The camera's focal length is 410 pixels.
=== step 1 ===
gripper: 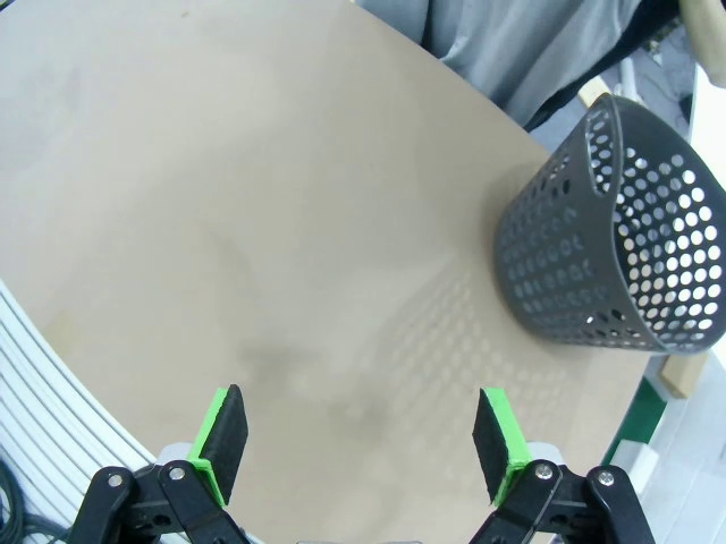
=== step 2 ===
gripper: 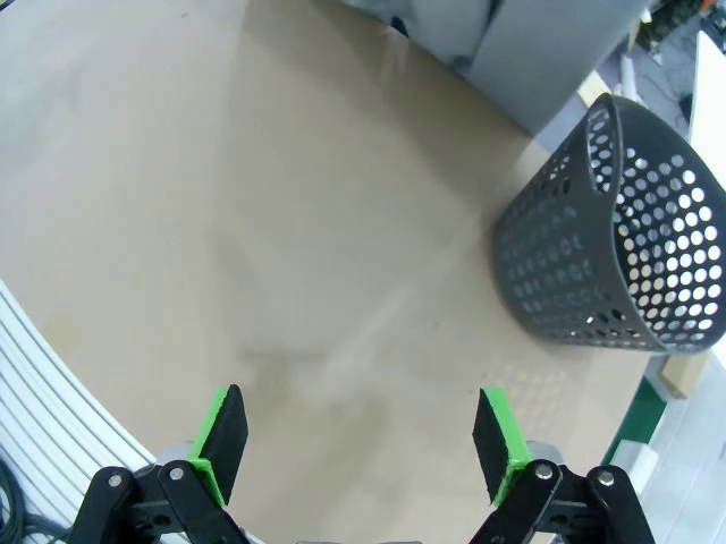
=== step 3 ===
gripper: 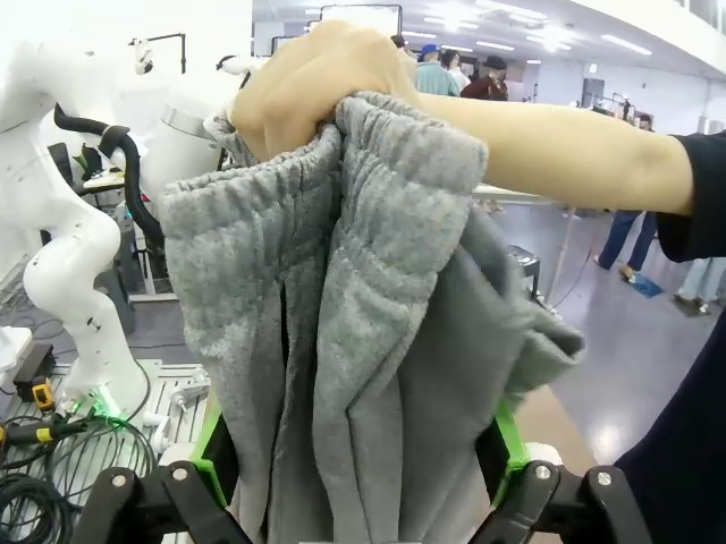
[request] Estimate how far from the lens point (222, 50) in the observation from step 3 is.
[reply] 3.048 m.
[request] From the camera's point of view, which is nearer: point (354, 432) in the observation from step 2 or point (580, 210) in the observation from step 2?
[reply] Closer: point (580, 210) in the observation from step 2
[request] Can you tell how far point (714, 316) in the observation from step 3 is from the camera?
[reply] I'd estimate 2.406 m.
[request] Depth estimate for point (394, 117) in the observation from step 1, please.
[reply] 0.474 m, roughly.
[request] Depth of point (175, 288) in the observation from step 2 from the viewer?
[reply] Approximately 0.384 m.
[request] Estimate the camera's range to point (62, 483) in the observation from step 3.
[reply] I'd estimate 0.551 m.
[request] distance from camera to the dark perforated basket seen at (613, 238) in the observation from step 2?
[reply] I'd estimate 0.249 m.
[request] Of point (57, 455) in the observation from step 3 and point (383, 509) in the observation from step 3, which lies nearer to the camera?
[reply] Point (383, 509) in the observation from step 3 is nearer the lens.
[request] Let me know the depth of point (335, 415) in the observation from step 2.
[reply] Looks like 0.395 m.
